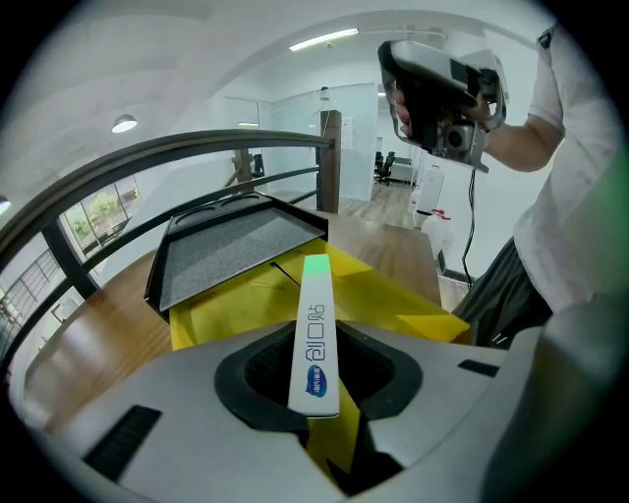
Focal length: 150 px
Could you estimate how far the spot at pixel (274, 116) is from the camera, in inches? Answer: 143.6
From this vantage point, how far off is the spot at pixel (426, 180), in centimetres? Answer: 175.4
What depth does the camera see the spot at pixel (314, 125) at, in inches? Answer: 130.4
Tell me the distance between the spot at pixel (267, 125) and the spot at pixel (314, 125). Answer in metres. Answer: 1.631
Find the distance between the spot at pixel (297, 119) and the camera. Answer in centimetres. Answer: 342.1
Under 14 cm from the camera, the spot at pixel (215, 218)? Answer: No.
